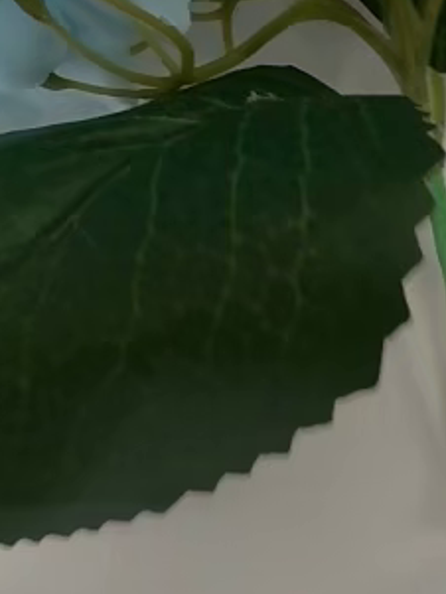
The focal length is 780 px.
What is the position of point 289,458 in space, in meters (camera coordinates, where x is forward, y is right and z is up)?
(0.180, 0.016, -0.038)

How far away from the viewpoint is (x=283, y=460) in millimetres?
180

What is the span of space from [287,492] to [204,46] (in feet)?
0.334

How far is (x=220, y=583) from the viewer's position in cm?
18.9

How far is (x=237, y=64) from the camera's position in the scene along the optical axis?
0.485 feet

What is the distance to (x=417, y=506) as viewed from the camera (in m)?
0.189

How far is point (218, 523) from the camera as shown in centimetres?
18.3

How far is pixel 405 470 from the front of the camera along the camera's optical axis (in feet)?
0.608

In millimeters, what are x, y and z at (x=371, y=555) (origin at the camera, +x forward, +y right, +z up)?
(192, 38, -66)

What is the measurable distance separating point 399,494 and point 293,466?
0.029 metres

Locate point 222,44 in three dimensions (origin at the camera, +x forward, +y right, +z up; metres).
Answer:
(0.149, 0.000, 0.048)

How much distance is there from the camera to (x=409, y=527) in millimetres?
191

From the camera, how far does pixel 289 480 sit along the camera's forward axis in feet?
0.596

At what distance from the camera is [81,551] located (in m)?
0.181
